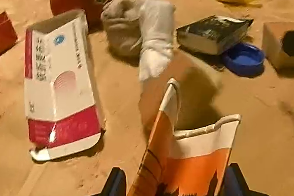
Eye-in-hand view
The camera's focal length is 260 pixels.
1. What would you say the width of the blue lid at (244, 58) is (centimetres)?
roughly 4.0 centimetres
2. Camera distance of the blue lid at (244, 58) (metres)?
The blue lid at (244, 58) sits about 0.236 metres away.
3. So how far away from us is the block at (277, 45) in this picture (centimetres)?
Around 22.2 centimetres.
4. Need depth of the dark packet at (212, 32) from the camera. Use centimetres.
22.9 centimetres.
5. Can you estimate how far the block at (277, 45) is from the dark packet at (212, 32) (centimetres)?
Roughly 6.1 centimetres.
